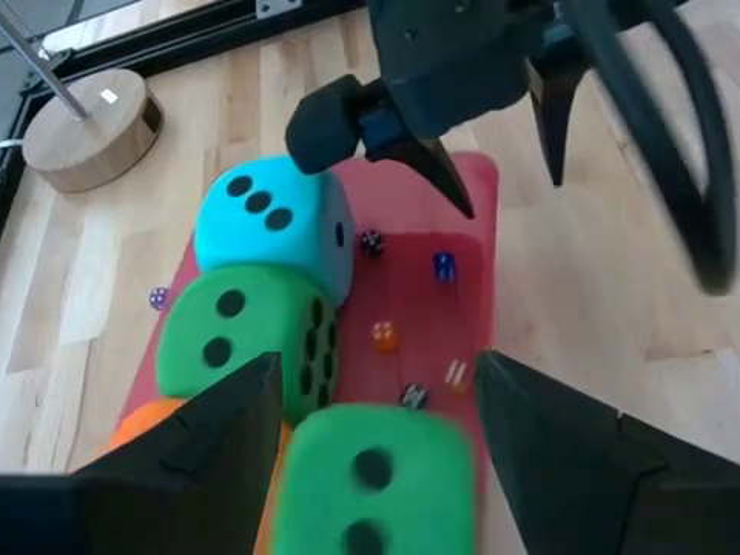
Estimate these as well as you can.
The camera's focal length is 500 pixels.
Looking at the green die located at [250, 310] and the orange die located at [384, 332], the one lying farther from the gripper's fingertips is the orange die.
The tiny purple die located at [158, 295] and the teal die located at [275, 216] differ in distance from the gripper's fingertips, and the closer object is the teal die.
